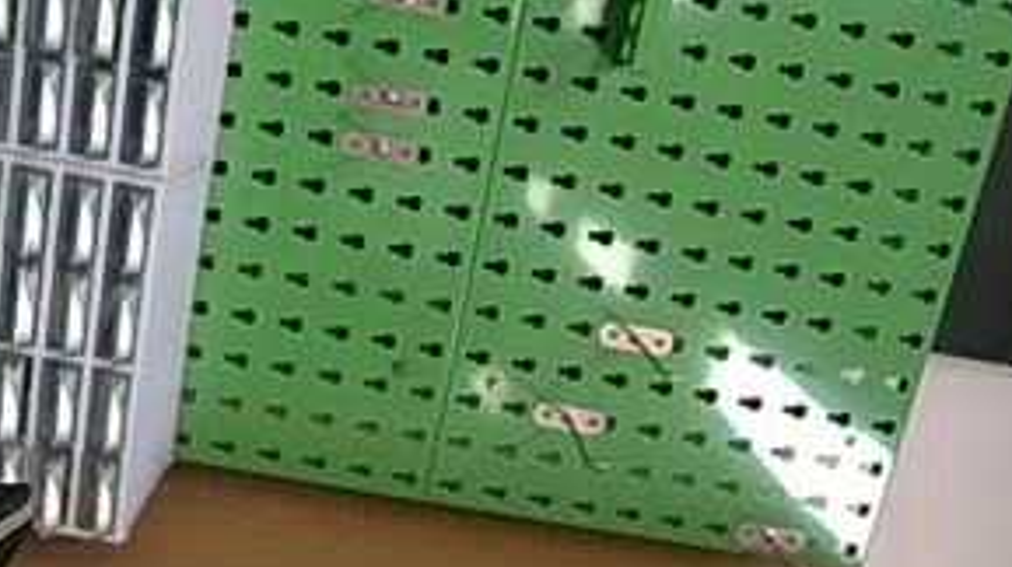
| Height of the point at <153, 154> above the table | 0.0 cm |
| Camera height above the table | 63.2 cm |
